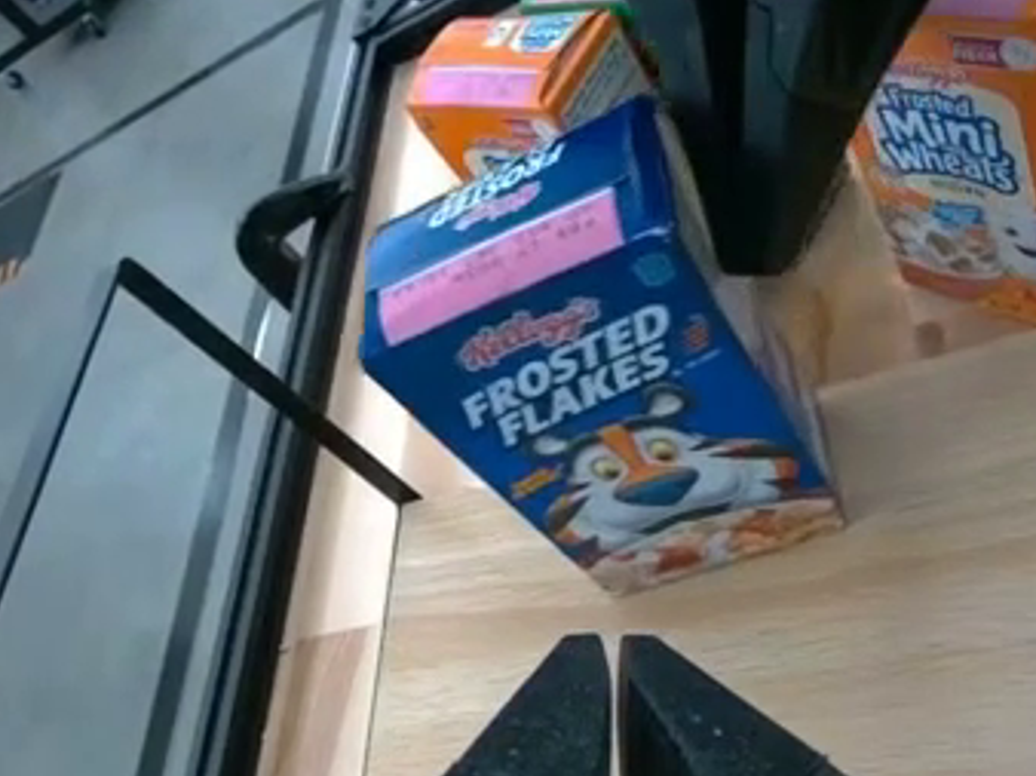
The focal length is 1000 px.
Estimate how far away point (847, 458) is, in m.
0.275
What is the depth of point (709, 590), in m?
0.278
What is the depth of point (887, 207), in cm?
31.1
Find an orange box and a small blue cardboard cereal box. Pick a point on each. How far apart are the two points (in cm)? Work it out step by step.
Orange box: at (1013, 145), depth ~ 25.0 cm
Small blue cardboard cereal box: at (605, 388), depth ~ 21.5 cm
Difference in the image plane ~ 12.5 cm
Depth difference = 25.0 - 21.5 = 3.5 cm
Distance = sqrt(difference in the image plane**2 + depth difference**2) = sqrt(12.5**2 + 3.5**2) = 13.0 cm
